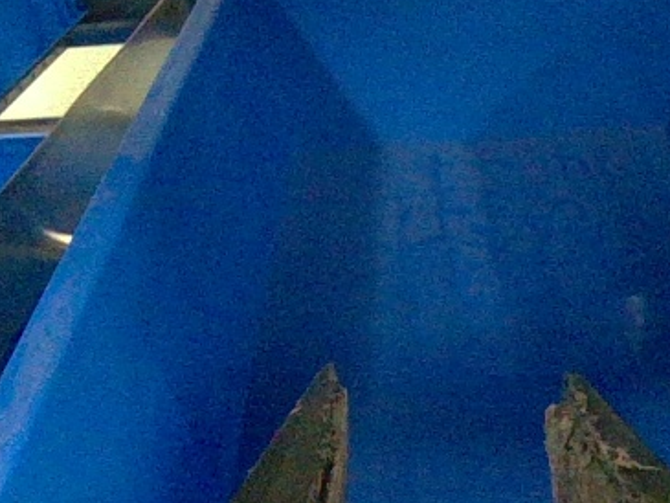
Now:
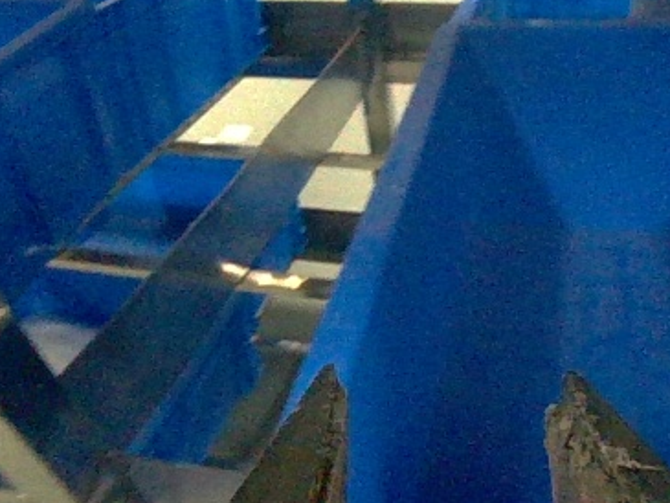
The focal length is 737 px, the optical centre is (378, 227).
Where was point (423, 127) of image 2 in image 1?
[193, 52]
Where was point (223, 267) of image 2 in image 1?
[43, 236]
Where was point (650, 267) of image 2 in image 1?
[463, 172]
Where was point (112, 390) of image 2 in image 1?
out of view
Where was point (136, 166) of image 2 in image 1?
out of view
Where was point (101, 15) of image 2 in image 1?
out of view
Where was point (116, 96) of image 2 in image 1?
out of view
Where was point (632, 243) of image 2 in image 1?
[446, 153]
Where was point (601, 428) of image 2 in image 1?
on the gripper
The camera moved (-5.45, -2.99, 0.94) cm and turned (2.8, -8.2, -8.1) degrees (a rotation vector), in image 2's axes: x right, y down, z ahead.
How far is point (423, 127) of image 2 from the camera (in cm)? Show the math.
In image 1: (193, 52)
Lens distortion: small
Corrected for the turn = (193, 52) rotated by (-2.8, 8.2, 8.1) degrees = (326, 77)
Shift in x = 326 - 423 = -97 px
Pixels from centre = 326 - 378 = -52 px
Depth = (focal length * move right - pixels from centre * move ahead) / shift = (737 * (-5.45) - (-52) * 0.94) / (-97) = (-4016.65 - (-48.88)) / (-97) = -3967.77 / (-97) = 40.9 cm
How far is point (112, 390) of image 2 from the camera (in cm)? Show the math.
In image 1: out of view, so can't triangulate
Depth ~ 46.3 cm
